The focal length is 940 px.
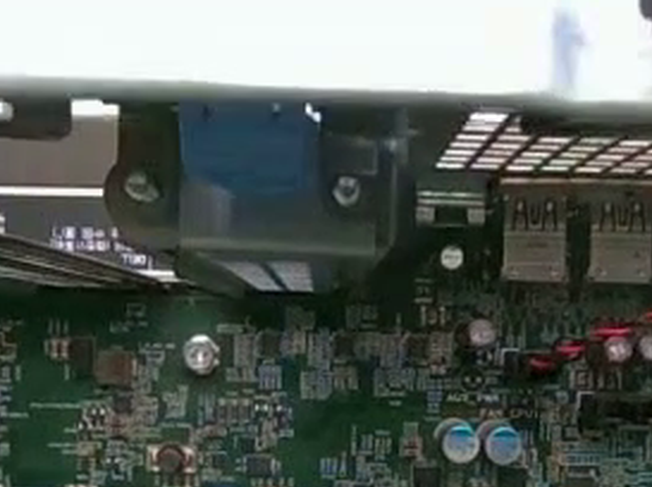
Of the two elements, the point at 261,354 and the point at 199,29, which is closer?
the point at 199,29

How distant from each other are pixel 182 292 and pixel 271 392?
1.13 inches

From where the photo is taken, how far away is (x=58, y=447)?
0.660 feet

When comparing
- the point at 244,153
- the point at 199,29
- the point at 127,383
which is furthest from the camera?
the point at 127,383

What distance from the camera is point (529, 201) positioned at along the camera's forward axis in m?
0.19

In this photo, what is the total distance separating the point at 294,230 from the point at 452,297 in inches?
4.46

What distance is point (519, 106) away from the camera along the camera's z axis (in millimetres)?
57

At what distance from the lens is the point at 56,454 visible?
0.660 feet

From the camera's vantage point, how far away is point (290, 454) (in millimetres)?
201

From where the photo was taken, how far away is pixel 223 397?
0.20m

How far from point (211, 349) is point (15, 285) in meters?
0.04

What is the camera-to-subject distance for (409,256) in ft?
0.67

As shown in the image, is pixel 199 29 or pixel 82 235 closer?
pixel 199 29

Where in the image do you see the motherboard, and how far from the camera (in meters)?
[323,426], 0.202 meters

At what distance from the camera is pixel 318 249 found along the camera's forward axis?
0.318 ft

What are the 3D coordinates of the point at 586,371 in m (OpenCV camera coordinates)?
(0.057, 0.028, 0.202)

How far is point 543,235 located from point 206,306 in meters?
0.07

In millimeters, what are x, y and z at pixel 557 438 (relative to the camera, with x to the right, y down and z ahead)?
(51, 43, 202)
